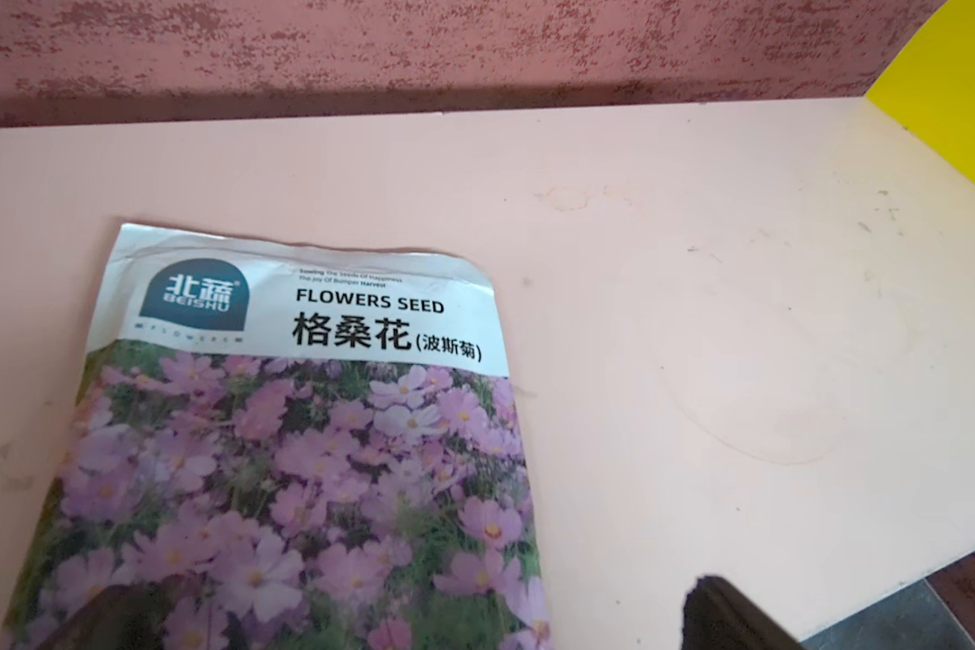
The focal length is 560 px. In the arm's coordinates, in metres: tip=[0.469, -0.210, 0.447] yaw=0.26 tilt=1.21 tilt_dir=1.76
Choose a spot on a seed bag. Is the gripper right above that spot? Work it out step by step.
Seed bag: pixel (290, 472)
Going straight down, the gripper lands at: (396, 637)
Gap right in the picture: about -0.025 m
Gap up in the picture: about 0.029 m
Picture right, in the arm's axes = (cos(yaw), sin(yaw)) = (cos(0.26), sin(0.26)) = (0.966, 0.257)
Picture up, in the arm's axes = (-sin(yaw), cos(yaw)) = (-0.257, 0.966)
Move = gap right * picture right + gap up * picture up = -0.025 * (0.966, 0.257) + 0.029 * (-0.257, 0.966) = (-0.032, 0.022) m
New position = tip + move = (0.469, -0.210) + (-0.032, 0.022) = (0.437, -0.188) m
Distance to move = sqrt((-0.032)^2 + 0.022^2) = 0.039 m
Lined up (within 0.02 m)? 0.039 >= 0.02, so no
